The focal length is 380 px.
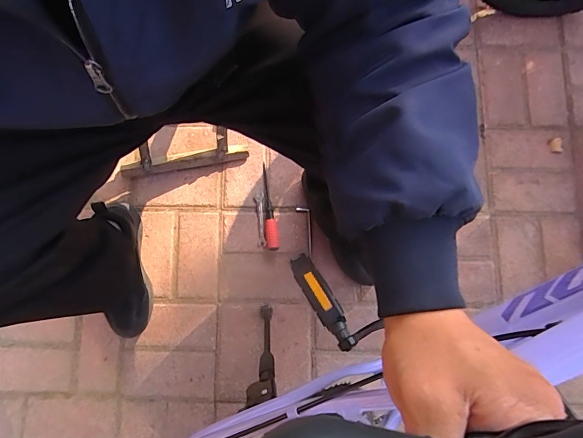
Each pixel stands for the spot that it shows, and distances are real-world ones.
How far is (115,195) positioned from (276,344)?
0.478m

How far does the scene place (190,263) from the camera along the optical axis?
0.825 metres

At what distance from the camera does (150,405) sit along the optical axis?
78.0 centimetres

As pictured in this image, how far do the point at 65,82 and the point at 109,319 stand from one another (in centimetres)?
63.5

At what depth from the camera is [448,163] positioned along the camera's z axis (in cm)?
25.4

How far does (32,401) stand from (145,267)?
358 mm

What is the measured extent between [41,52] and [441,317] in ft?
0.951

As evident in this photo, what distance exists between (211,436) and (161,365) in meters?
0.296

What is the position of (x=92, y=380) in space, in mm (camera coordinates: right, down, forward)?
(-420, 339, 773)

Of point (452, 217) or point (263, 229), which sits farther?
point (263, 229)

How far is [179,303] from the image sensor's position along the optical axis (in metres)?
0.809

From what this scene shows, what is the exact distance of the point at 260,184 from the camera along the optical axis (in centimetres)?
85.7

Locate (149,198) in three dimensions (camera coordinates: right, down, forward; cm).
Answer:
(-32.1, -4.6, 83.7)

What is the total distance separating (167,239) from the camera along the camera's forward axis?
0.830 meters

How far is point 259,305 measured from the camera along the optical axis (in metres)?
0.813

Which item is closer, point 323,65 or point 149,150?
point 323,65

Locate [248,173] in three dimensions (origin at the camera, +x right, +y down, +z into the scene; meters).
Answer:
(-0.098, -0.102, 0.858)

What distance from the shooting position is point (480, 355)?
0.722 feet

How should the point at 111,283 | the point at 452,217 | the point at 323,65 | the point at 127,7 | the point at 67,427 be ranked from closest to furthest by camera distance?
the point at 127,7 → the point at 452,217 → the point at 323,65 → the point at 111,283 → the point at 67,427

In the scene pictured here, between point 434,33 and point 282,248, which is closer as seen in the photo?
point 434,33

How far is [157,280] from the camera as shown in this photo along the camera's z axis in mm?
813

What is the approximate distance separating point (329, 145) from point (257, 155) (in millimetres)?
572

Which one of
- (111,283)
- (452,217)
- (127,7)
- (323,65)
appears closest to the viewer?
(127,7)
